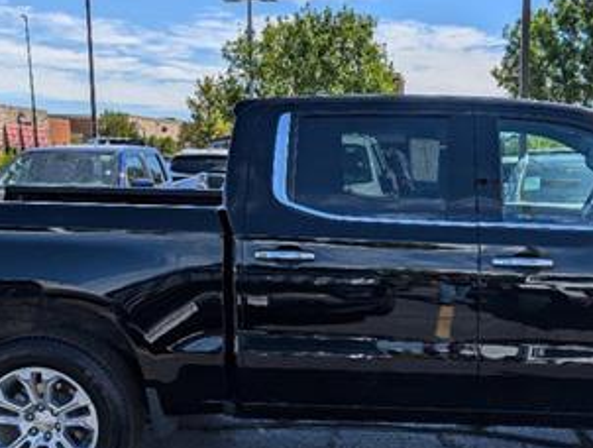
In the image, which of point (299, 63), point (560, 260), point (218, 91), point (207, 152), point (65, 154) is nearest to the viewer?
point (560, 260)

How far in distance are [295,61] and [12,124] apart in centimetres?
5038

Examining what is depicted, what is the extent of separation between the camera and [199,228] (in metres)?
4.46

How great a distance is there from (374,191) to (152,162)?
1032cm

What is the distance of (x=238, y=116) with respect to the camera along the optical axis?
4.67 meters

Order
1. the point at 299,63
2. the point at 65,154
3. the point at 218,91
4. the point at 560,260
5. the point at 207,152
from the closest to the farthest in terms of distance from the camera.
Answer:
the point at 560,260
the point at 65,154
the point at 207,152
the point at 299,63
the point at 218,91

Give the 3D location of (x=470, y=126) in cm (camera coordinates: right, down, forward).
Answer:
(83, -47, 438)

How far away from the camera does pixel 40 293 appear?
4.62 metres

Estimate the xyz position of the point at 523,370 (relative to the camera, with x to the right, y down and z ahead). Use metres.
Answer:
(1.06, 0.68, 4.18)

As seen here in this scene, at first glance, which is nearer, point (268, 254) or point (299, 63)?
point (268, 254)

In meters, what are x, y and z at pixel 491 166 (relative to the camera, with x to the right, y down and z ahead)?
(0.93, -0.28, 4.32)

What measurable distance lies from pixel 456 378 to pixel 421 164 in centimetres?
104

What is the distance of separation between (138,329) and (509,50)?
149 feet

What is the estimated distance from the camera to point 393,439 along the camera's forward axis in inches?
216

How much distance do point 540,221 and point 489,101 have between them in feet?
2.10

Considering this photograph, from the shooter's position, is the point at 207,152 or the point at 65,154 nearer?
the point at 65,154

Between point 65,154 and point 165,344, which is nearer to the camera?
point 165,344

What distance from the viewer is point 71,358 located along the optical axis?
4.57m

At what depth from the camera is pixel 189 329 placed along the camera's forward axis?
450 centimetres

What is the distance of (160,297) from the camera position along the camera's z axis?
4498 millimetres

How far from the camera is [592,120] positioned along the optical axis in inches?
170

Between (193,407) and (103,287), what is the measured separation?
0.73 metres

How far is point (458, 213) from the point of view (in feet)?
14.0
